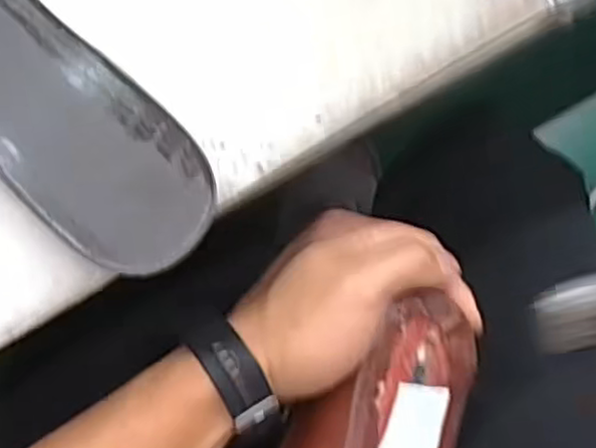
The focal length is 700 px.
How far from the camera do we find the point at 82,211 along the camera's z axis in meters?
0.245

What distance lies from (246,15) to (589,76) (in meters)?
1.004

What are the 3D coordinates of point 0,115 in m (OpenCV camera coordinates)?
(-0.110, -0.041, 0.248)

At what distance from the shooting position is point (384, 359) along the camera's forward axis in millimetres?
336

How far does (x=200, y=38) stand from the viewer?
27.9 cm

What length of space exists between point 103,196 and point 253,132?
65 mm

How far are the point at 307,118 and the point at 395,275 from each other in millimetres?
87

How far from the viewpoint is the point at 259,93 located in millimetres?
281

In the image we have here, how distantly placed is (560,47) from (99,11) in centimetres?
99.2

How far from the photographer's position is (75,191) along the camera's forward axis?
24.7 cm

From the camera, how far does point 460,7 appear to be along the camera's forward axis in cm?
30.5

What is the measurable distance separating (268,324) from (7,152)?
14.1 centimetres

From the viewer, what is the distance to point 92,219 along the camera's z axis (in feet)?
0.806

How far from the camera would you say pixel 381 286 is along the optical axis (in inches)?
12.70

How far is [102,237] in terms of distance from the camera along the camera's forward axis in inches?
9.63

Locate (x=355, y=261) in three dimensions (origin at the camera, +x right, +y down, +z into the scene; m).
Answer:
(0.024, 0.017, 0.326)

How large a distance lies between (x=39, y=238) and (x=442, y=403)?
0.661 ft

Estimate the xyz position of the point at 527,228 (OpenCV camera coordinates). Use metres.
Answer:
(0.154, 0.005, 0.533)
